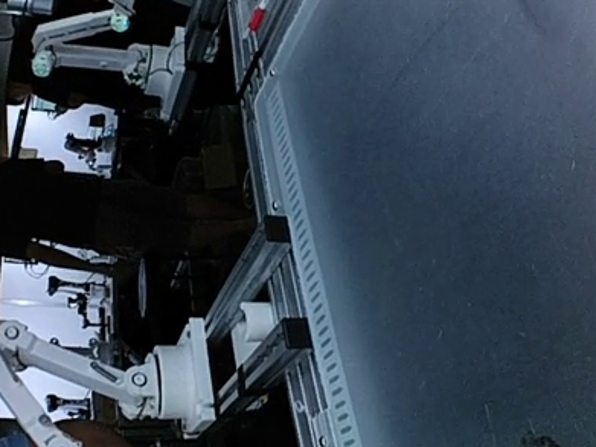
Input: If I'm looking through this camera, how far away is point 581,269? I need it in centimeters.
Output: 21.4
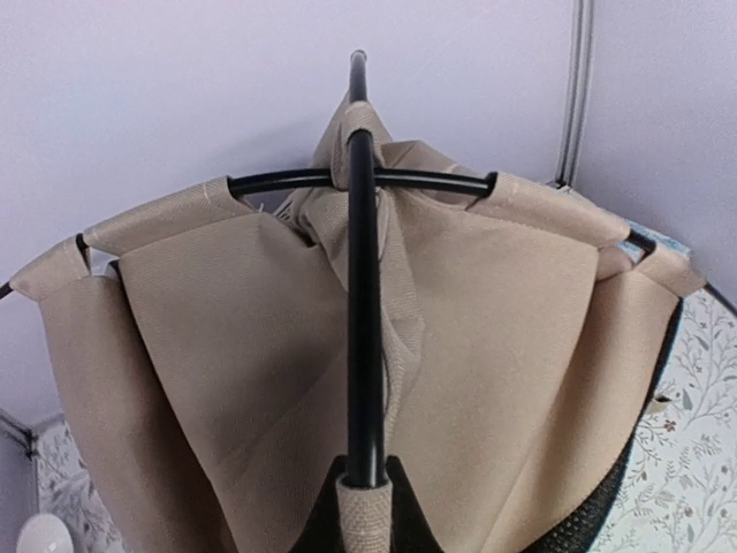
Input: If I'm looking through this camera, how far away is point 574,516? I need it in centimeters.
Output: 14.1
